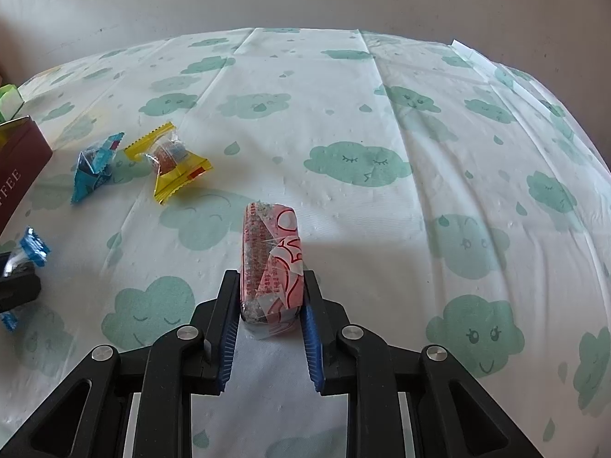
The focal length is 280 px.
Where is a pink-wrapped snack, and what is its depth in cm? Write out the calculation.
Pixel: (272, 272)
Endpoints: (241, 269), (302, 271)
Apparent size = √((302 - 241)² + (271 - 269)²) = 61 px
True size ≈ 2.3 cm
Depth = focal length · true size / apparent size = 280 · 2.3 / 61 = 10.6 cm
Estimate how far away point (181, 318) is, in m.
0.123
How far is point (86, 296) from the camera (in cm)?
13.2
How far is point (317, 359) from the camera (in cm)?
7.3
